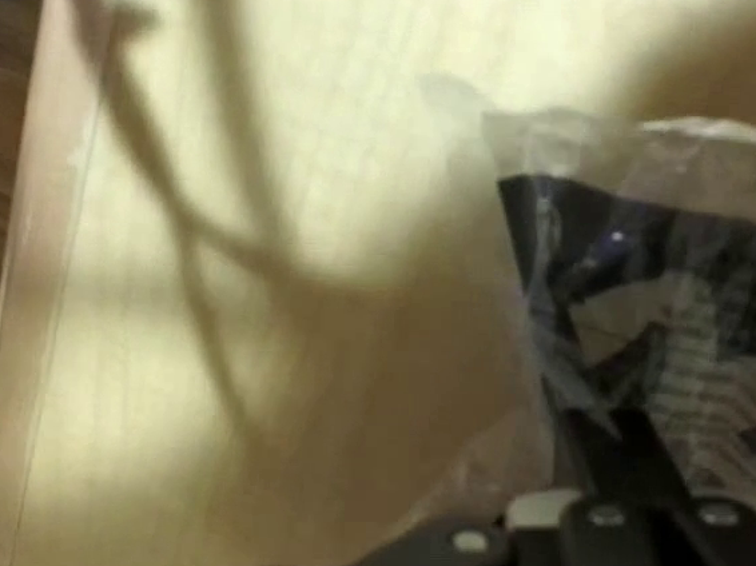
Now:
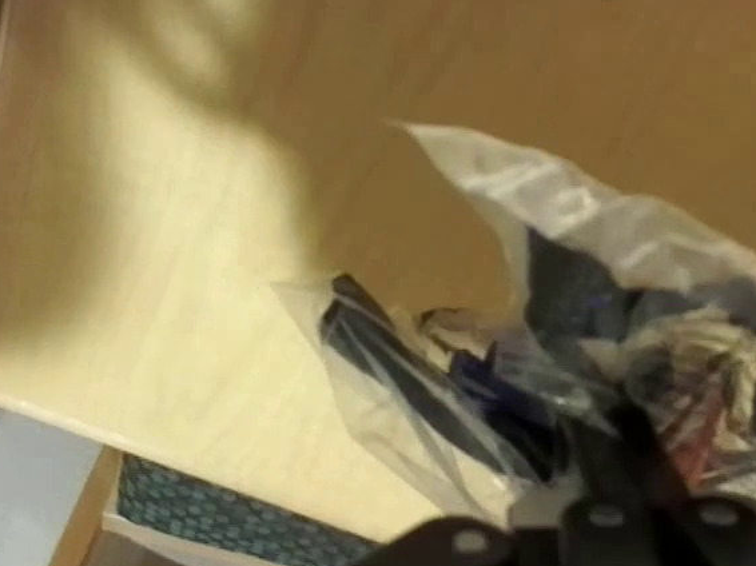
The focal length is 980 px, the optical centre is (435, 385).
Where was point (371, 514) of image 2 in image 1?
out of view
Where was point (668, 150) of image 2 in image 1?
out of view
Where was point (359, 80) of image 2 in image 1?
[501, 375]
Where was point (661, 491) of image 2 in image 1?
on the gripper
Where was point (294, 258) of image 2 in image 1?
out of view
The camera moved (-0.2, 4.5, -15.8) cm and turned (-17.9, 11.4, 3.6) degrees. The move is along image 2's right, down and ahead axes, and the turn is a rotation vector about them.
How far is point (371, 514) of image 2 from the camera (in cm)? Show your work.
In image 1: out of view, so can't triangulate
Depth ≈ 54.4 cm
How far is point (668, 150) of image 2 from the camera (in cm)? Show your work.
In image 1: out of view, so can't triangulate
Depth ≈ 37.3 cm
